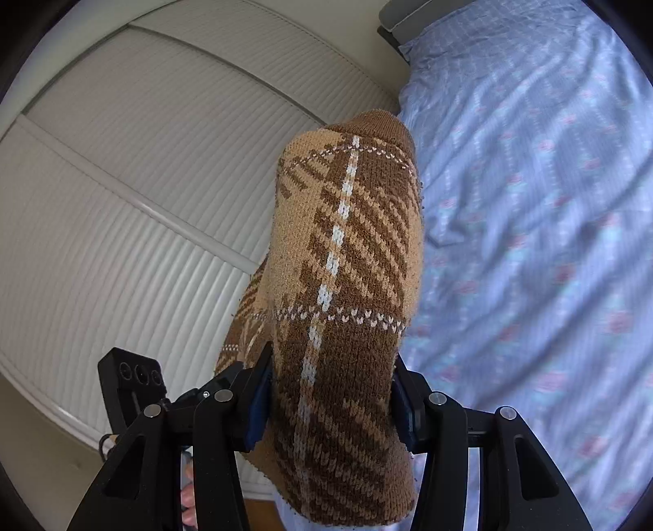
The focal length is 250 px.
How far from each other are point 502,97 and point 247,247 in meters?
0.969

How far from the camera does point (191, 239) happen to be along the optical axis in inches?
33.77

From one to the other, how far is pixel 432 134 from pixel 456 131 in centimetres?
6.7

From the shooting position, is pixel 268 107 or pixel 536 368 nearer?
pixel 536 368

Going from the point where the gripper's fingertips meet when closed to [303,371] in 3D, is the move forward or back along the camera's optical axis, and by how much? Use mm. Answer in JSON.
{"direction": "back", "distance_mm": 51}

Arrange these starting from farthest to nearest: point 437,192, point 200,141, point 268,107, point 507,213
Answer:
1. point 268,107
2. point 200,141
3. point 437,192
4. point 507,213

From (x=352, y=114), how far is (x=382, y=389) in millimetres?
1685

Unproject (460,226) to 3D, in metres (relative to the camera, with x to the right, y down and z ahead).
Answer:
(0.142, -0.058, 0.242)

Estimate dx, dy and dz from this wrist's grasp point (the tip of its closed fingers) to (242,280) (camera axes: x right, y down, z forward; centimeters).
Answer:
(-35.2, -3.8, 83.4)

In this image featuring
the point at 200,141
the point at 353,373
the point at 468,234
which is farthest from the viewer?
the point at 200,141

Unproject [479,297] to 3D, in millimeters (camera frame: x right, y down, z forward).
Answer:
(130, 14, 191)

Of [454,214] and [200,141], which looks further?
[200,141]

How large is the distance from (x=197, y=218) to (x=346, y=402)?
999 millimetres

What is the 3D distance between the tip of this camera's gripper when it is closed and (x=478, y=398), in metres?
0.124

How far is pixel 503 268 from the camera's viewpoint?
0.179 meters

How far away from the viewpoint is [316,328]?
0.265 feet

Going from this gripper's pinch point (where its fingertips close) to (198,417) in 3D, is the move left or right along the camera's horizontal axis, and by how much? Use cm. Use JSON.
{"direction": "left", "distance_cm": 4.0}

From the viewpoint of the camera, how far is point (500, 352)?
151mm

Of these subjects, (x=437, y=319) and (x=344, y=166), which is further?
(x=437, y=319)

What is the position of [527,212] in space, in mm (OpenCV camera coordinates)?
(185, -64, 175)

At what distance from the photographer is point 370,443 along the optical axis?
0.236 feet

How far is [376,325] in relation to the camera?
8.1cm

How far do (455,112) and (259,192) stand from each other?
2.870ft

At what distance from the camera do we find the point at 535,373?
119 millimetres

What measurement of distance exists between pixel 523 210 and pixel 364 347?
0.218 meters

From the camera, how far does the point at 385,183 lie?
113 mm

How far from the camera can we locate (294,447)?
7.6 centimetres
